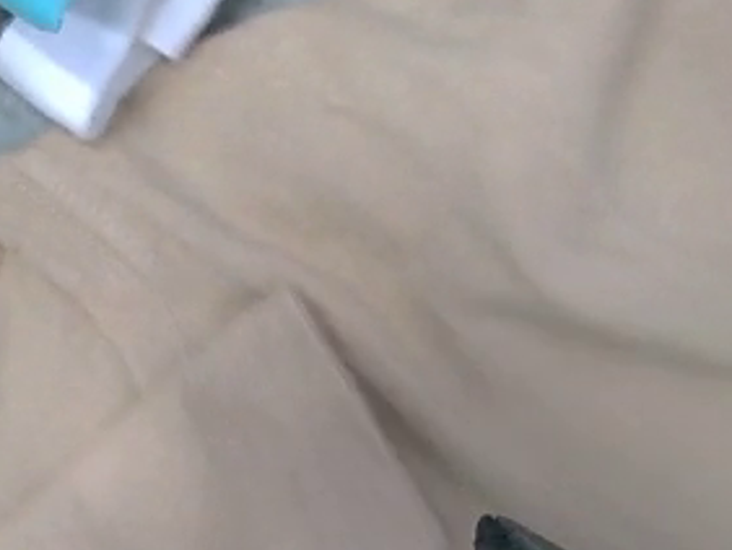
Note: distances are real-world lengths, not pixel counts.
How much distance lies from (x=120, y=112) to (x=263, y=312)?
0.06 m

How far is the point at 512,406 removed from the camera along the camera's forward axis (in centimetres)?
24.1

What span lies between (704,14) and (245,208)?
0.365 ft

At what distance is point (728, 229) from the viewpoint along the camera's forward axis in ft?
0.81

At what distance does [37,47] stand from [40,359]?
73 mm

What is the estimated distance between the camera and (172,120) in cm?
24.1

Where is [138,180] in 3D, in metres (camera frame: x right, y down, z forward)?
(-0.054, -0.022, 0.239)

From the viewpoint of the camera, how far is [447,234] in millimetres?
243

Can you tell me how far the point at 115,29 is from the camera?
210 millimetres

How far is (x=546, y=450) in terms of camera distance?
241 mm

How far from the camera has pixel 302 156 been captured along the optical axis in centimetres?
24.2

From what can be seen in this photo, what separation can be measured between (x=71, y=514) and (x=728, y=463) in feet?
0.51

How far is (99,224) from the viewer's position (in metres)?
0.24

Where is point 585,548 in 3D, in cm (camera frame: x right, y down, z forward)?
(5.1, 6.4, 24.0)

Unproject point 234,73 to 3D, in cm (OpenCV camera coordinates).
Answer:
(-3.1, -4.6, 24.2)

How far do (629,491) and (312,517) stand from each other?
0.241ft

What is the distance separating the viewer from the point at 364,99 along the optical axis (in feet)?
0.80
